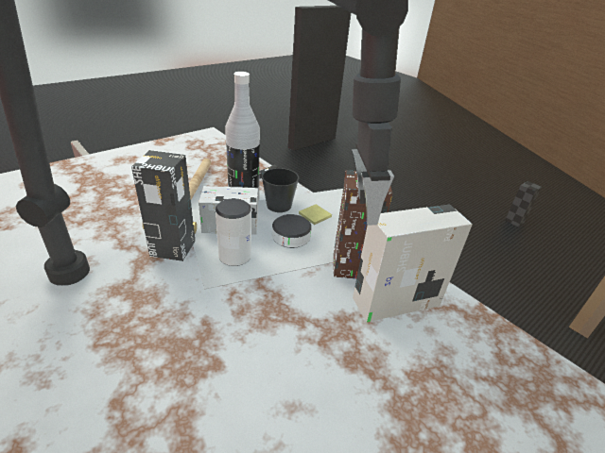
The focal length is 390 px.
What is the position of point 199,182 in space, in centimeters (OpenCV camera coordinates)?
(-26.1, -11.2, 100.4)

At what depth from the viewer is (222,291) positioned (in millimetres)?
724

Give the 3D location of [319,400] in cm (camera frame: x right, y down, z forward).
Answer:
(2.5, 25.0, 56.4)

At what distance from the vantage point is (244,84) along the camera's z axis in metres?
0.810

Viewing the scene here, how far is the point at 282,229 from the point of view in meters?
0.830

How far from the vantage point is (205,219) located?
83.7 cm

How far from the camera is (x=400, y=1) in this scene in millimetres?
383

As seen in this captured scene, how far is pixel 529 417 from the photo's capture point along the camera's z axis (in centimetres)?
56.5

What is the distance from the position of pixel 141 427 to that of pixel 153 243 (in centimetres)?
34.6

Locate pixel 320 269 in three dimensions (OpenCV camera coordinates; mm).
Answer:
(37, 86, 792)

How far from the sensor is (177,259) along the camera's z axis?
77.8cm

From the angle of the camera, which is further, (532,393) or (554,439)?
(532,393)

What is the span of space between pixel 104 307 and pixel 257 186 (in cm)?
42.8

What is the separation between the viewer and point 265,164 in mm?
1143

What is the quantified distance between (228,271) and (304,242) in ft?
0.572

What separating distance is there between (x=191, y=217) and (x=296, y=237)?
0.708 feet

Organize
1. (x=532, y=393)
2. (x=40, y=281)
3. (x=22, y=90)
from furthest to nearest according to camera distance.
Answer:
(x=40, y=281) > (x=532, y=393) > (x=22, y=90)

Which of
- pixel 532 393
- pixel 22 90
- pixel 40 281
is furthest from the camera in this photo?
pixel 40 281

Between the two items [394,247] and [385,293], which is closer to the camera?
[394,247]

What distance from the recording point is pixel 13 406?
52.7cm

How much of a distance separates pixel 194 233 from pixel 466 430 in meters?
0.593

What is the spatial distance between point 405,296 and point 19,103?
2.104ft

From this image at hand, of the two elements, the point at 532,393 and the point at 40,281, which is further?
the point at 40,281
